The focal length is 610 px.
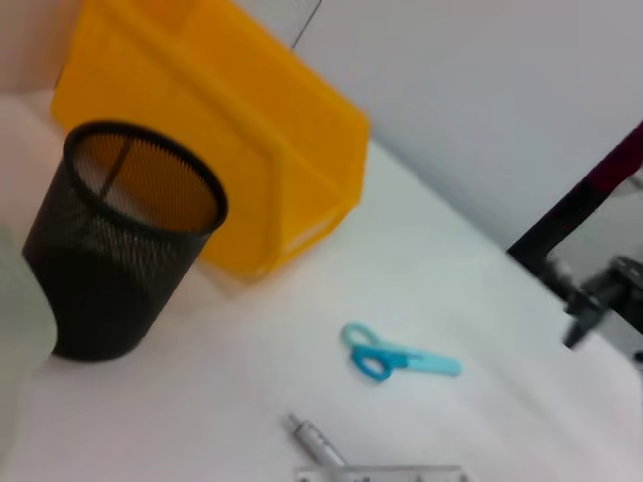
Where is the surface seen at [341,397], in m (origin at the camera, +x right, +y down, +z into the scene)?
(0.018, 0.106, 0.424)

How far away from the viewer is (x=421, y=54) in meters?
0.764

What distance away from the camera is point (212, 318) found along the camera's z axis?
410 millimetres

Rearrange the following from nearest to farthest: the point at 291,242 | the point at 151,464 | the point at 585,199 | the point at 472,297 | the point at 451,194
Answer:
the point at 151,464 → the point at 291,242 → the point at 472,297 → the point at 451,194 → the point at 585,199

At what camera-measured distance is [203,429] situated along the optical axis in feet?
1.123

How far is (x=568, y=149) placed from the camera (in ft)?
2.435

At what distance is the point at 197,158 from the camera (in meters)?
0.344

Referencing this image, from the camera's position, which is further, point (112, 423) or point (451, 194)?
point (451, 194)

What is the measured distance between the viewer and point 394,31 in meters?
0.765

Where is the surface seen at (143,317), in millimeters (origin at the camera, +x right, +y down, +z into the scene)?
(-93, 40, 334)

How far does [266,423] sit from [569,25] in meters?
0.576

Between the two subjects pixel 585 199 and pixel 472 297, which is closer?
pixel 472 297

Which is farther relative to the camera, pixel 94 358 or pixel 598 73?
pixel 598 73

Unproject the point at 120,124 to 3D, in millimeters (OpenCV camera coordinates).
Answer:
(-103, -63, 327)

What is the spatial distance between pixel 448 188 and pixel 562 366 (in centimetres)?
27.4

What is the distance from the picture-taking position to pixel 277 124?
51.1 centimetres

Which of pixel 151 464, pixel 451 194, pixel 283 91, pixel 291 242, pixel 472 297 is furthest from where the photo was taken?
pixel 451 194

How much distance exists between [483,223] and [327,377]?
1.493 feet

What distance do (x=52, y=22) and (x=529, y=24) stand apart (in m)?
0.520

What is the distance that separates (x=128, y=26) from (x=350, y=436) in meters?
0.300

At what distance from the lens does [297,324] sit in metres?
0.456

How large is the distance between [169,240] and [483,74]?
1.870ft

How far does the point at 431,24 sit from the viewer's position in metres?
0.748
